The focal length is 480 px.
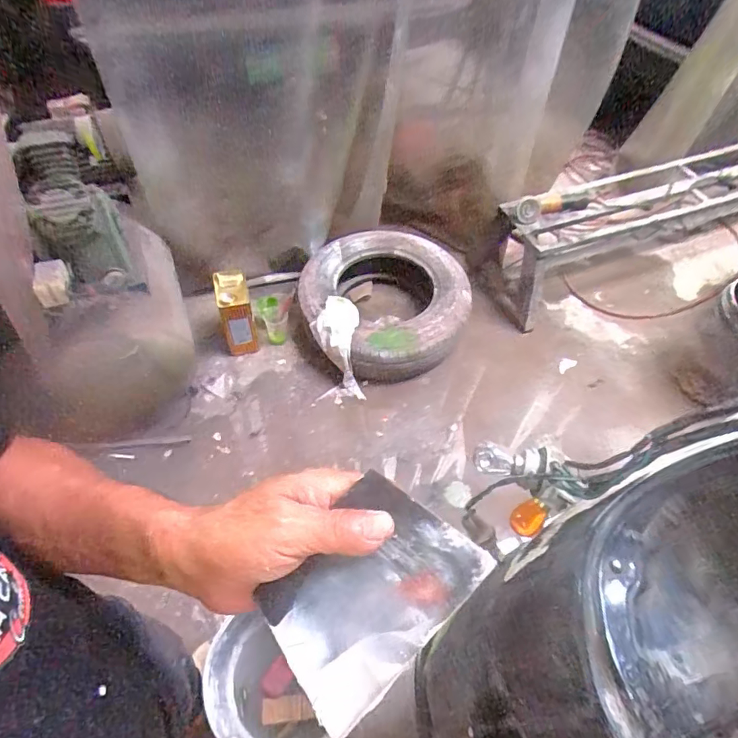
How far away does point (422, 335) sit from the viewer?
5.314 feet

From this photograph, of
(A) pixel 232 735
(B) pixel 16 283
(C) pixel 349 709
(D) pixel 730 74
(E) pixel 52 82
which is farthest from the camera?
(D) pixel 730 74

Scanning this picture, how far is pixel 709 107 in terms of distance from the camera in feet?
7.011

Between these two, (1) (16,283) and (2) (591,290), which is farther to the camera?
(2) (591,290)

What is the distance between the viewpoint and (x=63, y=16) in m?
1.149

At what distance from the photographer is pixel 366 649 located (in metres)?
0.262

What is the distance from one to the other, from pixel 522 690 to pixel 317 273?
1.582m

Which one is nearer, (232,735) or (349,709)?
(349,709)

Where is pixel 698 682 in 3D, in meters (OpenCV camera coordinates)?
(0.160, 0.152, 0.236)

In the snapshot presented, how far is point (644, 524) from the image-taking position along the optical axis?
0.270m

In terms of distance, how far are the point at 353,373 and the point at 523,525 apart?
4.083 feet

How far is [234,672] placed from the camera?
3.390ft

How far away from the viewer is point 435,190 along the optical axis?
2136mm

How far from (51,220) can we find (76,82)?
0.430 m

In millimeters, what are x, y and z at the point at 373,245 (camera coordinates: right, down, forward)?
(18, -455, 1781)

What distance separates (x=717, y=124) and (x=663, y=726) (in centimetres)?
280.9

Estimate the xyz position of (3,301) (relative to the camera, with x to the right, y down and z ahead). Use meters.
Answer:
(-0.809, -0.148, 1.073)

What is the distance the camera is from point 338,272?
5.723ft

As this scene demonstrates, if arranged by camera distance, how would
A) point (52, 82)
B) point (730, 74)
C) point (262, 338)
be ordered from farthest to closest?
point (730, 74)
point (262, 338)
point (52, 82)

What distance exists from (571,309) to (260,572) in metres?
1.929

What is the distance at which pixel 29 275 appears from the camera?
1.011 meters

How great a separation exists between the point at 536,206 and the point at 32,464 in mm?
1772

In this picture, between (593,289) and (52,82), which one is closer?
(52,82)
